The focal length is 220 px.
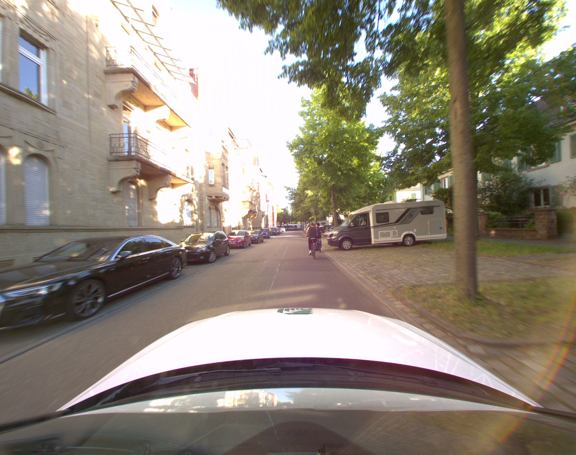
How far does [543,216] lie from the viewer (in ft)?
34.9

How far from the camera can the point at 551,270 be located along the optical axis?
5.58 meters

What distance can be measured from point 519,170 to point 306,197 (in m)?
20.1

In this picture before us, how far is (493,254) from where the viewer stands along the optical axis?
7946mm

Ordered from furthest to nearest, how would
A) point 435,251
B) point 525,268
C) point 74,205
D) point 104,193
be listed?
point 435,251
point 104,193
point 74,205
point 525,268

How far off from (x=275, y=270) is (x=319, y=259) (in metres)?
2.83

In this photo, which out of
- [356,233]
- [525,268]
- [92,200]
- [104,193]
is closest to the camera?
[525,268]

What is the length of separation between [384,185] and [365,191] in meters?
2.32

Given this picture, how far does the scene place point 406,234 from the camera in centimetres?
1269

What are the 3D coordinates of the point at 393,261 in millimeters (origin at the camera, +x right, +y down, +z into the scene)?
(3980, 1343, 8422)

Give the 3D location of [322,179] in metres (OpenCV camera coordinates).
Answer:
(2.42, -3.61, 17.01)

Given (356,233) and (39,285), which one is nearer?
(39,285)

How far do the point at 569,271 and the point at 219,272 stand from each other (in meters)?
9.90

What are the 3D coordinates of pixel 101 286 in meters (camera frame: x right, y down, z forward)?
(-3.85, 1.20, 4.35)

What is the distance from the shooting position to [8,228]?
18.3 feet

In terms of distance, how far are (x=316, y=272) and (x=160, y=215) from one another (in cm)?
1017

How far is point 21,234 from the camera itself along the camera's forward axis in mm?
5874

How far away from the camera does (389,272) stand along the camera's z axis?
669 cm

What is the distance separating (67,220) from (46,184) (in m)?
1.20

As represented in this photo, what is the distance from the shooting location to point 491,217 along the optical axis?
13758 millimetres

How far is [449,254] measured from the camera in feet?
29.6

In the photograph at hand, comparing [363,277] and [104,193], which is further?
[104,193]

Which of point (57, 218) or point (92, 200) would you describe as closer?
point (57, 218)
